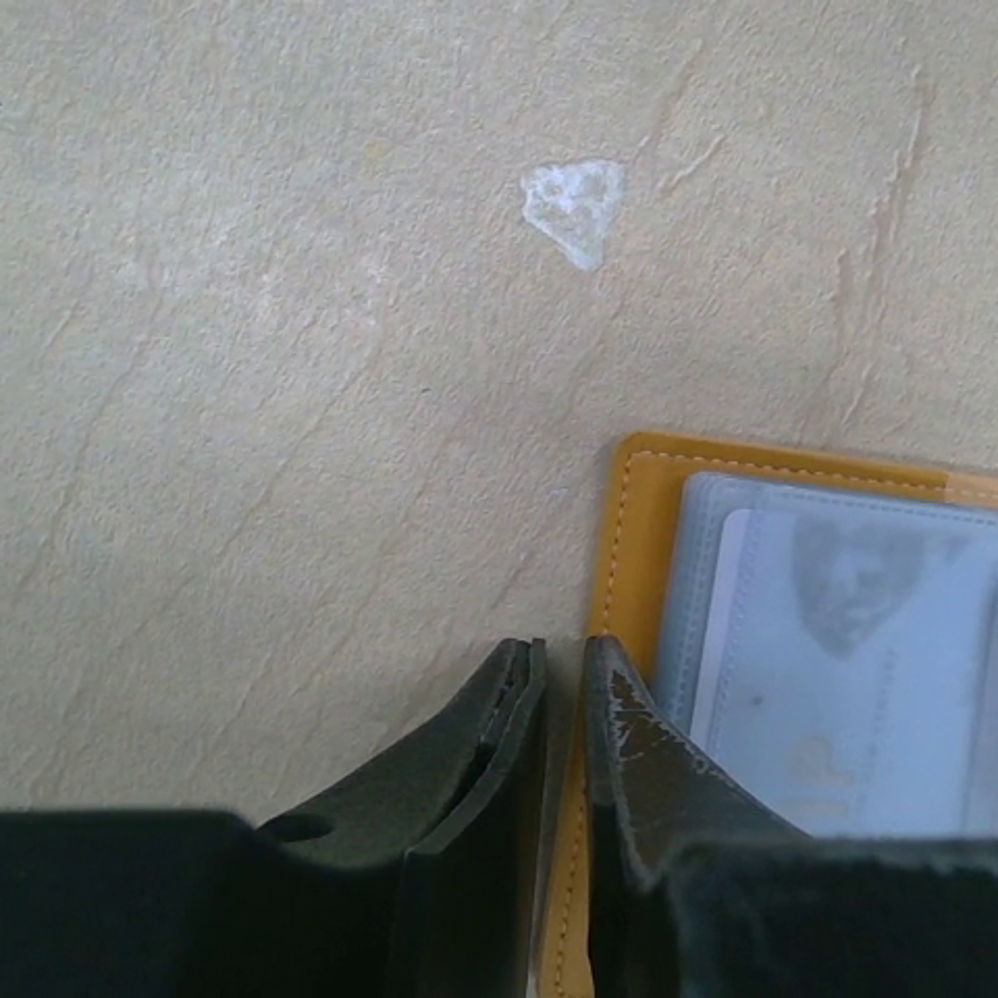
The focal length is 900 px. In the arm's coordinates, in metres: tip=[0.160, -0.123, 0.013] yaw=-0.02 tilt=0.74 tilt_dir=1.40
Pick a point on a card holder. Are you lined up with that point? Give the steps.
Card holder: at (660, 458)
Where the gripper would land if it went straight down: (560, 651)
Gap right in the image ≈ 0.016 m
Gap up in the image ≈ 0.032 m
Image right, in the arm's axes = (cos(yaw), sin(yaw)) = (cos(-0.02), sin(-0.02)) = (1.000, -0.020)
Image up, in the arm's axes = (-sin(yaw), cos(yaw)) = (0.020, 1.000)
Move = gap right × image right + gap up × image up = 0.016 × (1.000, -0.020) + 0.032 × (0.020, 1.000) = (0.017, 0.032) m
Target = tip + move = (0.160, -0.123) + (0.017, 0.032) = (0.177, -0.091) m
Distance to move = √(0.017² + 0.032²) = 0.036 m
Lined up (within 0.02 m)? 0.036 ≥ 0.02, so no
